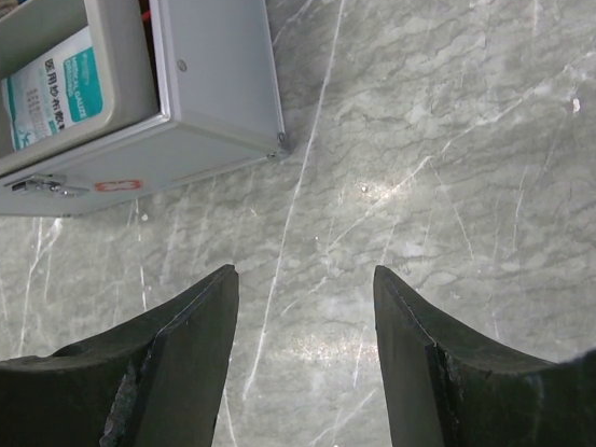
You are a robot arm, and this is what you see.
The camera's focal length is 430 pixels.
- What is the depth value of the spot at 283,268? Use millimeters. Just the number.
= 310
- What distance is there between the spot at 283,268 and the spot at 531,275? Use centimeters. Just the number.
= 16.2
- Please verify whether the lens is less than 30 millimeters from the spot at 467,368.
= no
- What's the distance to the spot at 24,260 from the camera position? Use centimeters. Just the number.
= 45.9
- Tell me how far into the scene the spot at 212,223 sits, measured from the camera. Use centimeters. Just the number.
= 34.1
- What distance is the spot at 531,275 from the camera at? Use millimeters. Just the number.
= 233
